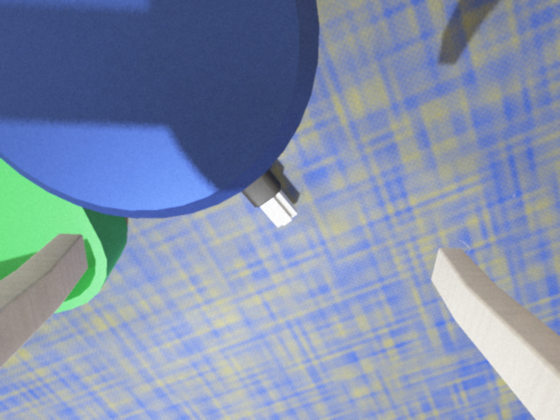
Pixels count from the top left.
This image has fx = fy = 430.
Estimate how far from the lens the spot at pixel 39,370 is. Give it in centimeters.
25.8 centimeters
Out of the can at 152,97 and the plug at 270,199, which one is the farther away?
the plug
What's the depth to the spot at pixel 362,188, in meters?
0.210 meters
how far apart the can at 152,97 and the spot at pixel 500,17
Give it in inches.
6.4 inches
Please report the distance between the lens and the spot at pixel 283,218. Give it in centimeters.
20.3 centimeters
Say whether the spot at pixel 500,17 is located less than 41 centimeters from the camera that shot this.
yes
